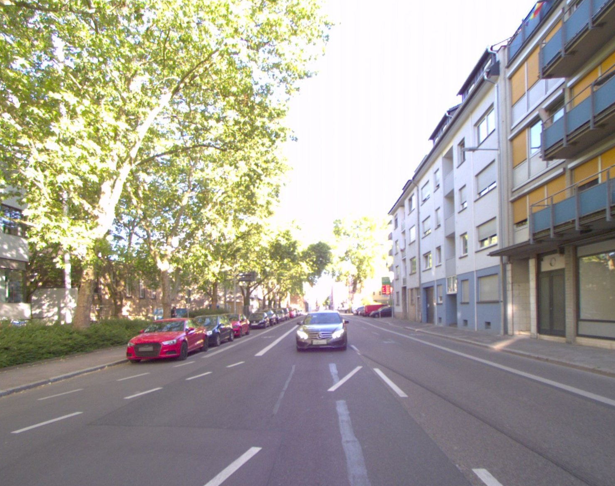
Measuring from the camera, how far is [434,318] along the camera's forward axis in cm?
2923

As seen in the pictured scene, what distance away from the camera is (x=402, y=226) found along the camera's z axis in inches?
1601

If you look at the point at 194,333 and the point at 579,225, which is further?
the point at 194,333

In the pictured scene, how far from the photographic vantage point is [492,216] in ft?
62.6

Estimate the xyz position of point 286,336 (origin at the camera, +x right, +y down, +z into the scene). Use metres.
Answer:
(-1.25, 5.70, 22.26)

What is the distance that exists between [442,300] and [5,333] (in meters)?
24.6

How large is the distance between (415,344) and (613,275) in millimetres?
7372

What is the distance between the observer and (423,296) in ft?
104

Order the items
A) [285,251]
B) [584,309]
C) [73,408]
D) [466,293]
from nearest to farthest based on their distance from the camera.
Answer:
[73,408], [584,309], [466,293], [285,251]

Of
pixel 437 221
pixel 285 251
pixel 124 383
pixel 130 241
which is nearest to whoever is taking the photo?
pixel 124 383

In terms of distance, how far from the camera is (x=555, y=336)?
13403 mm

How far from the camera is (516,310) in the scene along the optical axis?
16.4 meters

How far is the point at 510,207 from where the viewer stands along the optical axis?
684 inches

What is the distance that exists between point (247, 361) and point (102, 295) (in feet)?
118

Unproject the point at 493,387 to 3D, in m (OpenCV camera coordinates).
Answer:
(3.86, 2.97, 7.30)

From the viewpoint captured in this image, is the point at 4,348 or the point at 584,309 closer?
the point at 4,348

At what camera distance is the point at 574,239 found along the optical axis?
12.1 m

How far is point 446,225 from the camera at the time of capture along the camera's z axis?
26364mm

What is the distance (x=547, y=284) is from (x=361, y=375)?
9.86 meters

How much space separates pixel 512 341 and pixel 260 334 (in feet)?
50.9

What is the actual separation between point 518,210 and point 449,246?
950 centimetres

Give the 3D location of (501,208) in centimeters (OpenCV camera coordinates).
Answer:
(890, -144, 1757)

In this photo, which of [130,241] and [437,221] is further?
[130,241]
